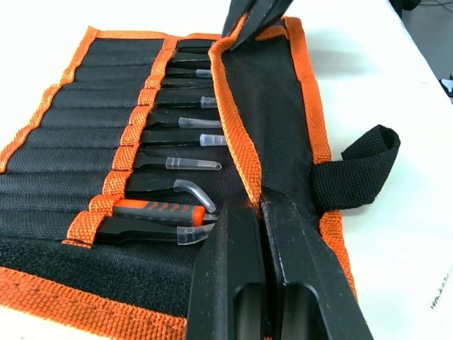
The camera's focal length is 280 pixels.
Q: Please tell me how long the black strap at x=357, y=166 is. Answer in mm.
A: 43 mm.
